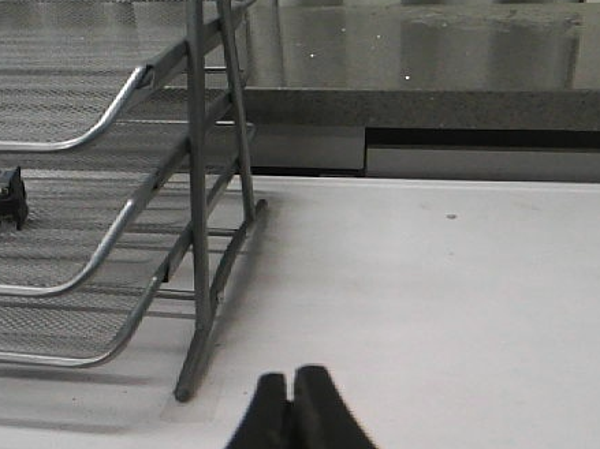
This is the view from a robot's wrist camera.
What's the distance to the point at (515, 358) from the camera position? A rough figure will do. Say it as you would aloud.
=> Forty-three centimetres
Looking at this photo, what's the depth of the point at (418, 246)? A rough figure will do. Say it as you would aloud.
=> Fifty-seven centimetres
the depth at the point at (399, 15)? A rough figure will do. Say it as you would aloud.
=> One hundred eleven centimetres
Could you check which is nearer to the camera, the point at (279, 122) or the point at (161, 350)?
=> The point at (161, 350)
Give the depth of the point at (341, 94) relative to the camera. A rough figure will do. Say it as you would aloud.
=> Sixty-seven centimetres
How far is the point at (399, 15) away from the point at (418, 246)? A rough figure will do. Say it as you would aloud.
=> Sixty-five centimetres
How far away does the point at (484, 183) sit from the point where this was shot? A rough figure will do. Say it as you would aloud.
=> Sixty-eight centimetres
Between the point at (341, 94) and the point at (279, 122), what's the distance? A rough figure will do. Say it as you would aloud.
=> Seven centimetres
